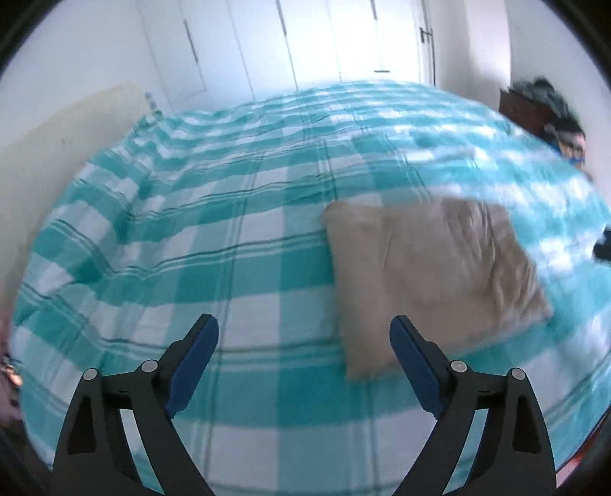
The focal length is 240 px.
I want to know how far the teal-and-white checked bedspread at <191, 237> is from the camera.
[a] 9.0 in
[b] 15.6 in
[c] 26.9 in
b
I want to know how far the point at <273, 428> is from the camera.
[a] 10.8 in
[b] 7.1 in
b
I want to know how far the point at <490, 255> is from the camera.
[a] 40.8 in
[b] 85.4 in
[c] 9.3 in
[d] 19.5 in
c
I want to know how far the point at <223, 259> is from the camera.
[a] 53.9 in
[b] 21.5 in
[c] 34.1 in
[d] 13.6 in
d
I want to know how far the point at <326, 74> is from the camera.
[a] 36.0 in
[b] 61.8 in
b
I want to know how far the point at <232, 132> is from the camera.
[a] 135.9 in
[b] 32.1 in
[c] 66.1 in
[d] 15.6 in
b
